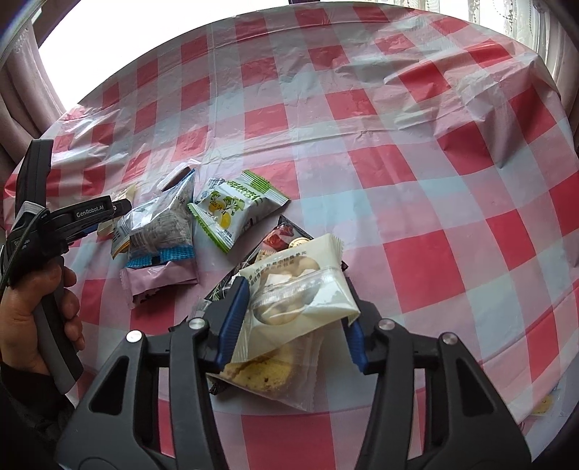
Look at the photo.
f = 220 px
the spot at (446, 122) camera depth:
19.5 centimetres.
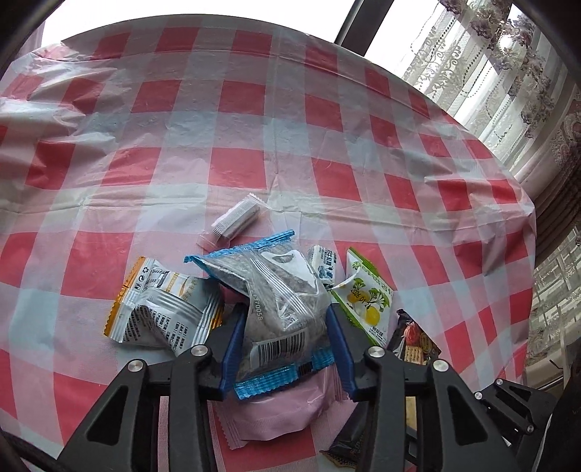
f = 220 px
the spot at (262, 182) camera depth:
21.2 centimetres.
